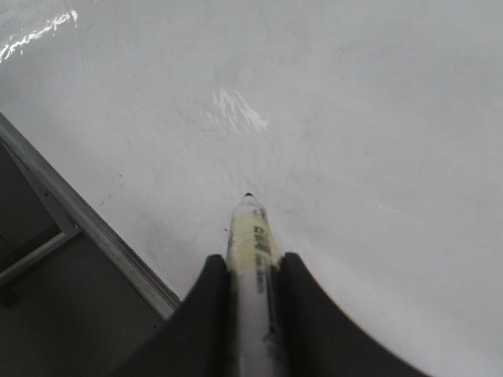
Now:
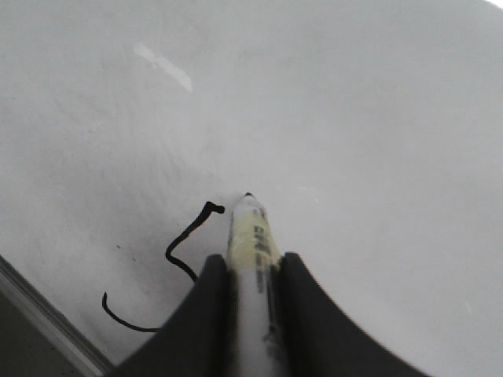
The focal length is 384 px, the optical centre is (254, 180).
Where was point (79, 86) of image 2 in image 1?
[194, 93]
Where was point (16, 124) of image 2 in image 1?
[142, 130]
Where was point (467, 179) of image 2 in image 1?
out of view
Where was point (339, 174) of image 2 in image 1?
[434, 149]
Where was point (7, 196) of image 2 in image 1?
[133, 192]
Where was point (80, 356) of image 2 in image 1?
hidden
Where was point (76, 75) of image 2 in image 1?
[192, 85]
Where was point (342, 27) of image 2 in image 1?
[431, 14]
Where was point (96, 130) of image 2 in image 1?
[207, 129]
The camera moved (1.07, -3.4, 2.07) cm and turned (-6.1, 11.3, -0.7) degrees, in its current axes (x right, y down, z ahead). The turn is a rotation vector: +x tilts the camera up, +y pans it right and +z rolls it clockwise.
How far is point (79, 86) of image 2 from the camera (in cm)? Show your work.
In image 1: (194, 93)
Lens distortion: small
Corrected for the turn = (194, 93) rotated by (6.1, -11.3, 0.7) degrees = (111, 41)
Disparity in y = 41 − 86 = -45 px
Pixels from centre = 41 − 180 = -139 px
Depth = (focal length × move down − pixels from centre × move ahead) / disparity = (384 × (-3.4) − (-139) × 2.07) / (-45) = (-1305.6 − (-287.73)) / (-45) = -1017.87 / (-45) = 22.6 cm
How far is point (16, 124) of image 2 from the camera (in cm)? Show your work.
In image 1: (142, 130)
Lens distortion: small
Corrected for the turn = (142, 130) rotated by (6.1, -11.3, 0.7) degrees = (51, 79)
Disparity in y = 79 − 124 = -45 px
Pixels from centre = 79 − 180 = -101 px
Depth = (focal length × move down − pixels from centre × move ahead) / disparity = (384 × (-3.4) − (-101) × 2.07) / (-45) = (-1305.6 − (-209.07)) / (-45) = -1096.53 / (-45) = 24.4 cm
